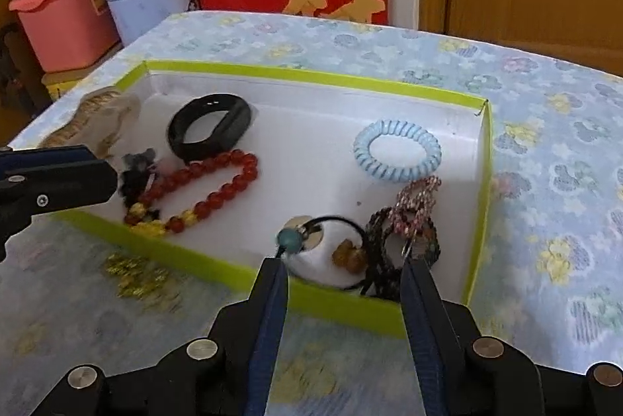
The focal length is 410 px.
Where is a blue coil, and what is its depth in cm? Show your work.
Pixel: (382, 171)
Edge pixels: (353, 149), (441, 153)
Span in the image = √((441 − 353)² + (153 − 149)²) = 88 px
Real span ≈ 5.5 cm
Depth = focal length × real span ÷ span in the image = 410 × 5.5 ÷ 88 = 25.6 cm
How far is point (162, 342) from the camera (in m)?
0.171
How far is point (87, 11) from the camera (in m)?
0.706
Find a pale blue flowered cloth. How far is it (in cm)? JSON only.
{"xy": [602, 261], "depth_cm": 18.8}
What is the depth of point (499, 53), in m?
0.348
